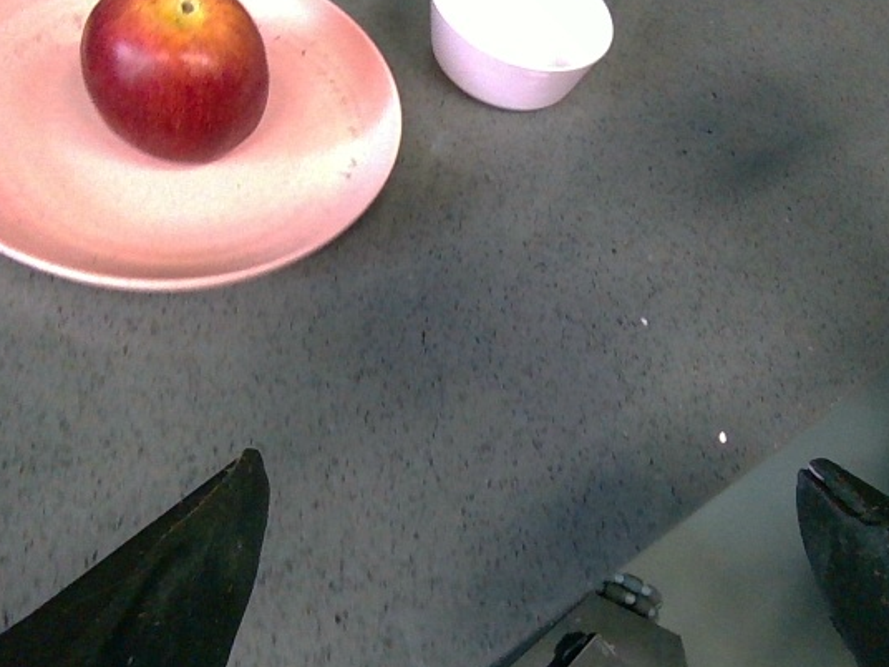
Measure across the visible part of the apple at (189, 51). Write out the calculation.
Real span: about 8.0 cm
Edges: (112, 129), (239, 2)
Apparent span = sqrt((239 - 112)^2 + (129 - 2)^2) = 180 px
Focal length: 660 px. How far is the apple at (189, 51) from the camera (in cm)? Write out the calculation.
Depth = focal length * real span / apparent span = 660 * 8.0 / 180 = 29.3 cm
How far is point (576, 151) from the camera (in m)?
0.41
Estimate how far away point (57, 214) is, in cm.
29.3
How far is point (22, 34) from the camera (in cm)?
33.3
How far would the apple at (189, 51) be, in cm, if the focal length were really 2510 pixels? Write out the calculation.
Depth = focal length * real span / apparent span = 2510 * 8.0 / 180 = 111.6 cm
